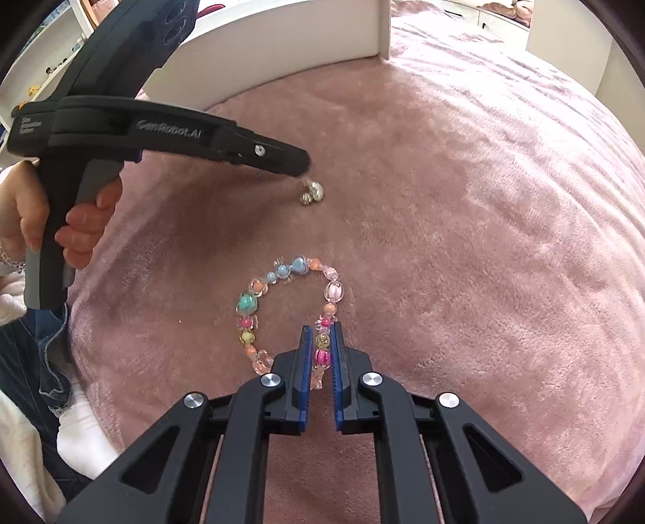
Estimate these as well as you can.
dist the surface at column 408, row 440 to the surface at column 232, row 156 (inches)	5.6
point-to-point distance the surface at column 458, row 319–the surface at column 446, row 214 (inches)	2.6
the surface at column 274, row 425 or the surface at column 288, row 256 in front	surface at column 274, row 425
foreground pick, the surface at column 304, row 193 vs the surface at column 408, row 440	surface at column 408, row 440
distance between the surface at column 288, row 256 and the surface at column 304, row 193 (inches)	1.9
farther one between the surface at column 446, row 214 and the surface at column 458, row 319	surface at column 446, row 214
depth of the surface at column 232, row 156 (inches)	4.6
